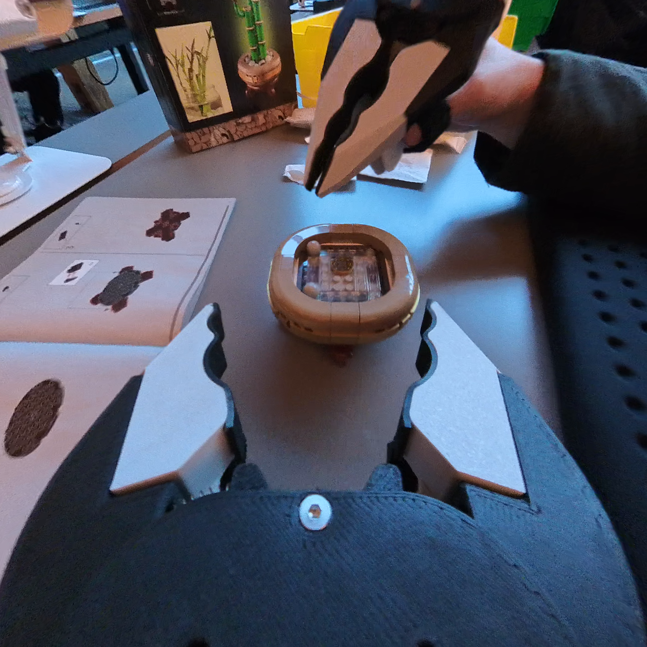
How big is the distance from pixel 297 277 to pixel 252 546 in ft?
0.494

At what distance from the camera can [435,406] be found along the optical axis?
0.075 metres

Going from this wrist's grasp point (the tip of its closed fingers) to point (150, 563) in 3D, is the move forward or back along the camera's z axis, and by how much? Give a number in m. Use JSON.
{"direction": "back", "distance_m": 0.108}

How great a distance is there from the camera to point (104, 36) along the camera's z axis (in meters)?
1.373

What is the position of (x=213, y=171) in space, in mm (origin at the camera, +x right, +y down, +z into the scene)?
(-144, -198, 354)

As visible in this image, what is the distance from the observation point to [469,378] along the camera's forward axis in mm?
84

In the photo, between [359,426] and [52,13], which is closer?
[359,426]

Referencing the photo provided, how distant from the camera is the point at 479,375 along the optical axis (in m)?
0.084

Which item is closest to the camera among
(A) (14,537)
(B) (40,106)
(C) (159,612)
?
(C) (159,612)

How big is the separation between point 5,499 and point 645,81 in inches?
19.86

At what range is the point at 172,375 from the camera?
0.282ft

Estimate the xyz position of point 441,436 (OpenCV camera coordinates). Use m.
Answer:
(0.029, 0.028, 0.067)

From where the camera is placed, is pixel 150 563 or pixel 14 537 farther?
pixel 14 537

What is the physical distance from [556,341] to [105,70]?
3524 mm

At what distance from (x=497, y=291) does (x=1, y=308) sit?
406mm

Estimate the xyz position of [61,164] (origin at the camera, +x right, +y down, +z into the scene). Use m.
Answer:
(-0.347, -0.210, 0.360)

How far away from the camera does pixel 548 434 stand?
0.221ft

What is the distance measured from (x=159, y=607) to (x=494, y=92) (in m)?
0.303

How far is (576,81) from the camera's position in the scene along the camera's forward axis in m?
0.205

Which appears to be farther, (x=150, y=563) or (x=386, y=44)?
(x=386, y=44)

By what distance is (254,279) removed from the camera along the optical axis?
0.794 feet

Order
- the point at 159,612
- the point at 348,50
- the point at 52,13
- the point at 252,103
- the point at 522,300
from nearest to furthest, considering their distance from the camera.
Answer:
the point at 159,612 → the point at 348,50 → the point at 522,300 → the point at 52,13 → the point at 252,103

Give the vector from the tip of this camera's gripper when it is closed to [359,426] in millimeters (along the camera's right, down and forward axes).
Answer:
(23, 78, 16)

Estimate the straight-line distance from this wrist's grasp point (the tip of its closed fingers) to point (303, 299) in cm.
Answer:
1.4

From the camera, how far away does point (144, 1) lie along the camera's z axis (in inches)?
10.81

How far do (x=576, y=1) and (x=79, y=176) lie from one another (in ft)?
3.739

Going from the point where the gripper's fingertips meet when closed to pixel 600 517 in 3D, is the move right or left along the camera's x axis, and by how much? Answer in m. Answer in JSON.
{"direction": "right", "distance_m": 0.054}
